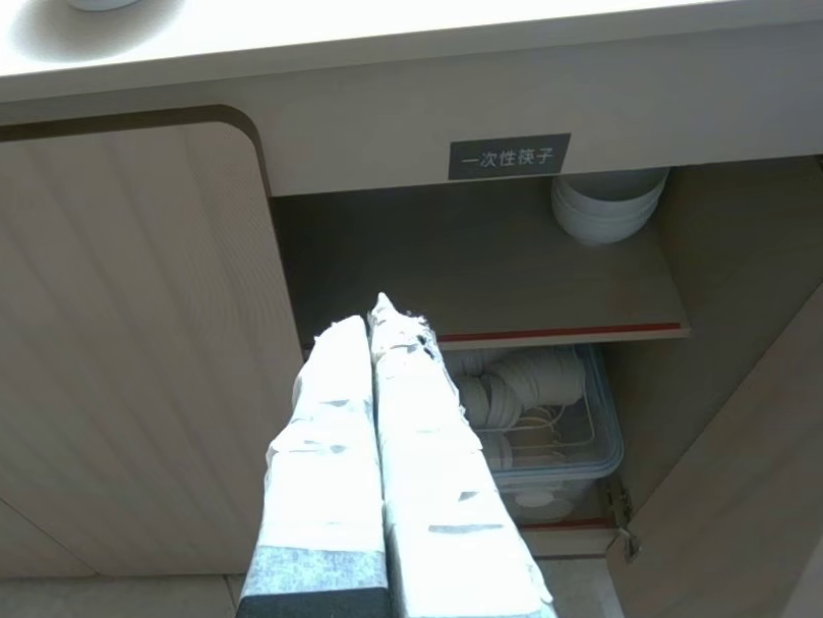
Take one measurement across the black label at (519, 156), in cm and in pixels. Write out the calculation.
Real size ≈ 6.7 cm
Opposite edges: (448, 162), (566, 153)
Size in pixels = sqrt((566 - 448)^2 + (162 - 153)^2) = 118 px
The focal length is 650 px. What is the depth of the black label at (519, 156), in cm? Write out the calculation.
Distance from the camera = focal length * real size / size in pixels = 650 * 6.7 / 118 = 36.9 cm
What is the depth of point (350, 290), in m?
0.77
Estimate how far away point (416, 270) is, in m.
0.78
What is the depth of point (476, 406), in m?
0.88
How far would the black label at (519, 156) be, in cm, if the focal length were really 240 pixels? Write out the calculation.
Distance from the camera = focal length * real size / size in pixels = 240 * 6.7 / 118 = 13.6 cm
